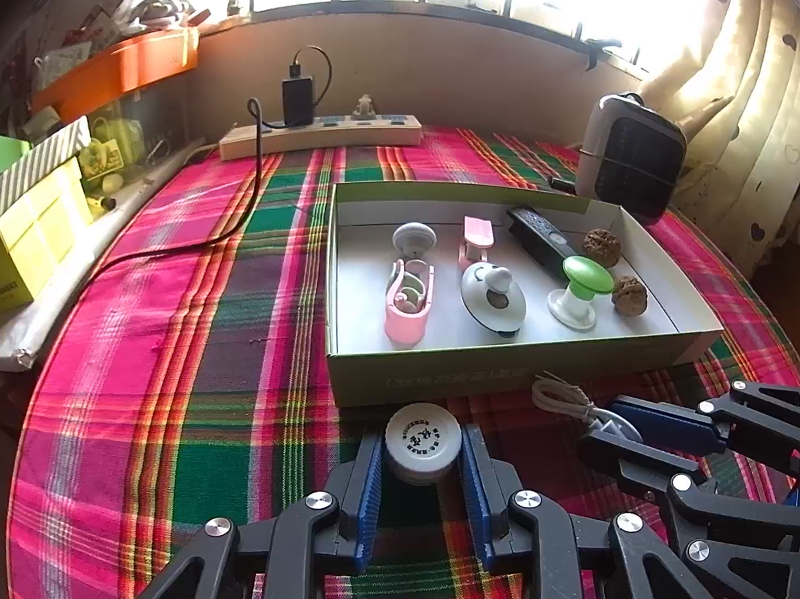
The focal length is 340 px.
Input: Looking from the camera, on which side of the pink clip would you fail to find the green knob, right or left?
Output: left
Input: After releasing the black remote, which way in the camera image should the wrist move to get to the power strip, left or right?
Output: left
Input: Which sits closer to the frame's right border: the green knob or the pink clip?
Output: the green knob
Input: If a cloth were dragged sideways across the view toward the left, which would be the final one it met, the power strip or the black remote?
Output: the power strip
